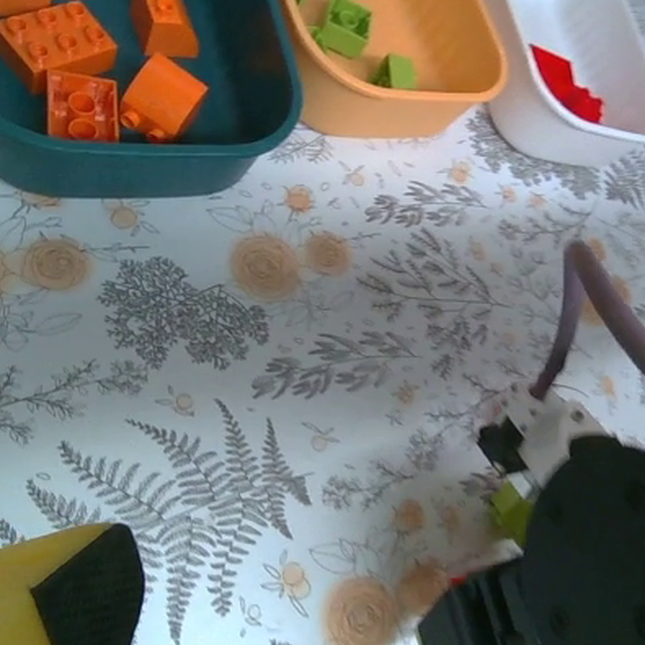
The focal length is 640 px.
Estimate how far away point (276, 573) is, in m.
0.306
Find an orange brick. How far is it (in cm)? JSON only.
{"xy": [80, 100], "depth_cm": 31.8}
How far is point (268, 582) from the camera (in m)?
0.302
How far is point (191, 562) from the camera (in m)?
0.288
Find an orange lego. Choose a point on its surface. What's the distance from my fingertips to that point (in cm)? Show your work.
Where the fingertips would meet: pixel (419, 550), depth ≈ 9.4 cm
Orange lego: pixel (62, 38), depth ≈ 32.3 cm
Forward = object depth - fingertip depth = 32.3 - 9.4 = 22.9 cm
Right of the fingertips ≈ -17.8 cm
Down from the fingertips ≈ -17.8 cm
Distance = sqrt(forward^2 + right^2 + down^2) = sqrt(22.9^2 + (-17.8)^2 + (-17.8)^2) = 34.0 cm
